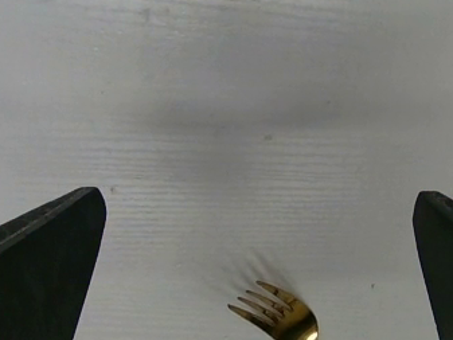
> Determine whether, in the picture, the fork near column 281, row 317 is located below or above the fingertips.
below
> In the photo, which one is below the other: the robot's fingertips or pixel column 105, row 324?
pixel column 105, row 324
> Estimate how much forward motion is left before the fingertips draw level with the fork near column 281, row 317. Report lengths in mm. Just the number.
16
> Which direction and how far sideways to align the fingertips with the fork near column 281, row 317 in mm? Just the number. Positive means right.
7
